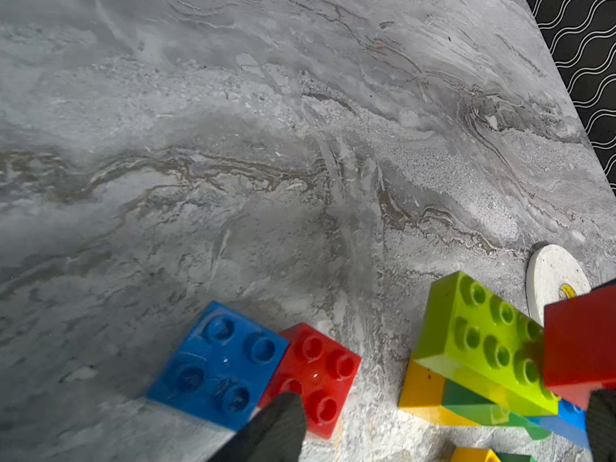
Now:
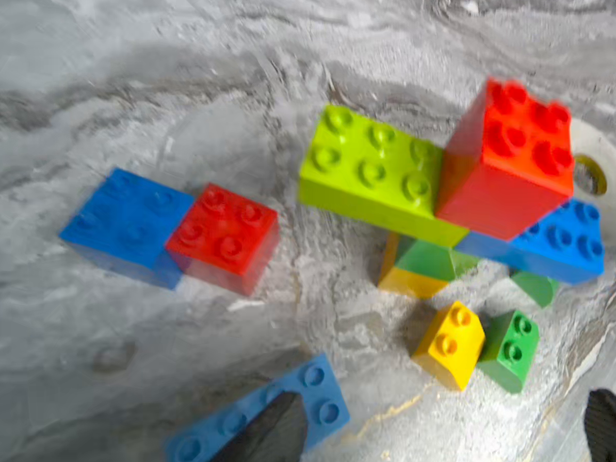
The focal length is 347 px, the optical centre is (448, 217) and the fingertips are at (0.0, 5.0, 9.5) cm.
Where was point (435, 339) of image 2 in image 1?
out of view
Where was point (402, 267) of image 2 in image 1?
[445, 407]
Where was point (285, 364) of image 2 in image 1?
out of view
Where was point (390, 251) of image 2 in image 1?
[431, 387]
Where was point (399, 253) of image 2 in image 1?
[445, 394]
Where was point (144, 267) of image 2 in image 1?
[224, 426]
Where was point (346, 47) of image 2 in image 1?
[396, 146]
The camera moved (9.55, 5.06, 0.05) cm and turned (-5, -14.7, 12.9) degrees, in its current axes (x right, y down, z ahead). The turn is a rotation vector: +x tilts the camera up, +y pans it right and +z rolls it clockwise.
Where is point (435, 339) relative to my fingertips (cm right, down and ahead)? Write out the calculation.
Same point in image 1: out of view, so can't triangulate
Depth ≈ 17.9 cm
Right of the camera ≈ -0.7 cm
Down from the camera ≈ 5.9 cm
Offset = (right, down, depth) - fingertips = (-0.7, 5.9, 17.9) - (0.0, 5.0, 9.5) = (-0.7, 0.9, 8.4) cm
Between the fingers? no
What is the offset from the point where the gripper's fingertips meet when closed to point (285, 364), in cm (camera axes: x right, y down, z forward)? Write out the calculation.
Same point in image 1: out of view, so can't triangulate
Depth ≈ 17.3 cm
Right of the camera ≈ -8.2 cm
Down from the camera ≈ 6.9 cm
Offset = (right, down, depth) - fingertips = (-8.2, 6.9, 17.3) - (0.0, 5.0, 9.5) = (-8.2, 1.9, 7.8) cm
Between the fingers? no
